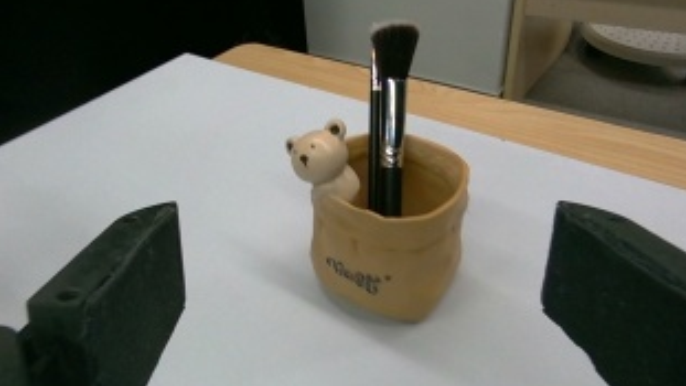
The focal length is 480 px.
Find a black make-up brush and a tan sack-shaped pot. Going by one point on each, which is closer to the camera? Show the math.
Black make-up brush: pixel (389, 109), depth ≈ 24.6 cm
Tan sack-shaped pot: pixel (391, 234), depth ≈ 21.5 cm
Depths: 21.5 < 24.6
Closer to the camera: tan sack-shaped pot
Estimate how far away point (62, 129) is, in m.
0.48
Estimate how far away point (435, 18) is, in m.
1.43
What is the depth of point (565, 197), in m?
0.32
